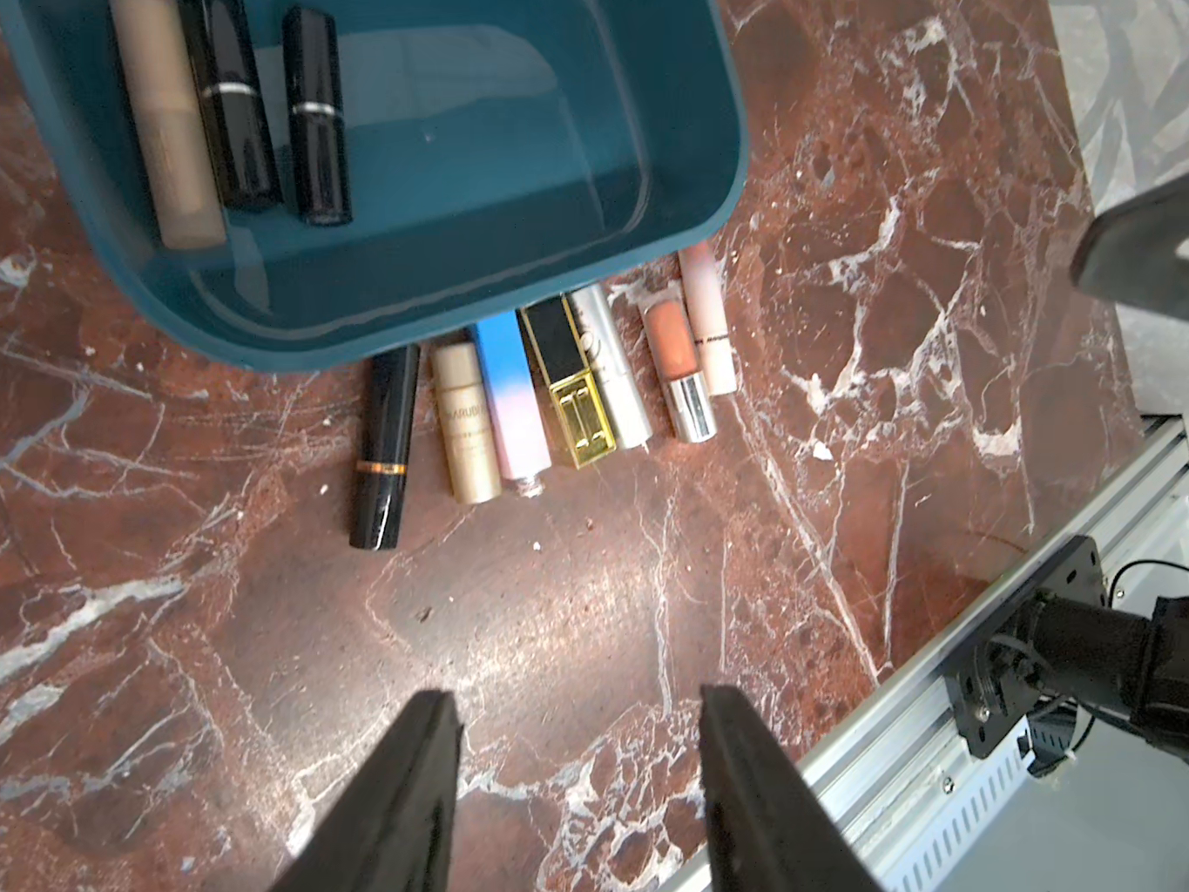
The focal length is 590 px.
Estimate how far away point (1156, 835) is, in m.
0.507
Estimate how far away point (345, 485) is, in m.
0.244
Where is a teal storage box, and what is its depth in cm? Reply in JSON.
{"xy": [726, 165], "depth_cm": 27.0}
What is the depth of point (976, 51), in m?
0.461
